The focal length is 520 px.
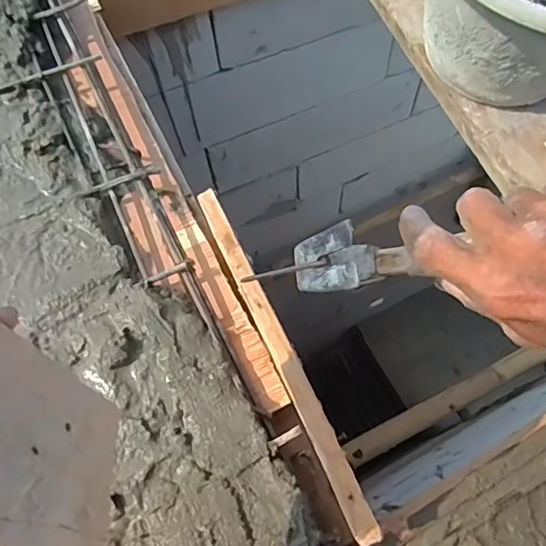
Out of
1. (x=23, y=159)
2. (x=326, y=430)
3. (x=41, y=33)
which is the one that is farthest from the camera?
(x=41, y=33)

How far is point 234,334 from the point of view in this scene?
47.9 centimetres

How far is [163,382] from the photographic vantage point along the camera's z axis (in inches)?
17.22

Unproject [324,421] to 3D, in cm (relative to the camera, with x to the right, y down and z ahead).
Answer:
(3.9, 11.0, 38.9)

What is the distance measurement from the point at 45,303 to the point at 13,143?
0.183 m

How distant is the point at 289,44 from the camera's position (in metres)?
1.029

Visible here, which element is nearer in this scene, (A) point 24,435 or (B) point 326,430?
(A) point 24,435

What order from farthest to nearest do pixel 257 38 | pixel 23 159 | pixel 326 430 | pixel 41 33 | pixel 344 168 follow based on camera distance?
pixel 344 168 > pixel 257 38 > pixel 41 33 > pixel 23 159 > pixel 326 430

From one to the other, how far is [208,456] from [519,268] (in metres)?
0.286

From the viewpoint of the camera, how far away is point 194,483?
40.3 centimetres

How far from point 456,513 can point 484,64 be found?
0.405 m

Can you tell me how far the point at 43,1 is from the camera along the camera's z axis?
63.3cm

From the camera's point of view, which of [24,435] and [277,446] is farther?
[277,446]

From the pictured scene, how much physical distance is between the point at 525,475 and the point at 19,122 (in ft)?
1.924

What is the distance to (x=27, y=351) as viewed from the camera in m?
0.253

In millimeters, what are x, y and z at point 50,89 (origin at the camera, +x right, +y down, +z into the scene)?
(-239, -200, 580)

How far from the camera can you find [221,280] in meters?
0.506

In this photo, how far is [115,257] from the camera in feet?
1.593

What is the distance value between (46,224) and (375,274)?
346mm

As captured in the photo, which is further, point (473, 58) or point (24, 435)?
point (473, 58)

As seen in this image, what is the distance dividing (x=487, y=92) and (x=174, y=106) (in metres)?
0.715

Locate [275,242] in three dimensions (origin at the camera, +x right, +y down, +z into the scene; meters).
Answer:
(0.014, -0.111, 1.820)

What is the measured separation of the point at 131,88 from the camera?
0.619m
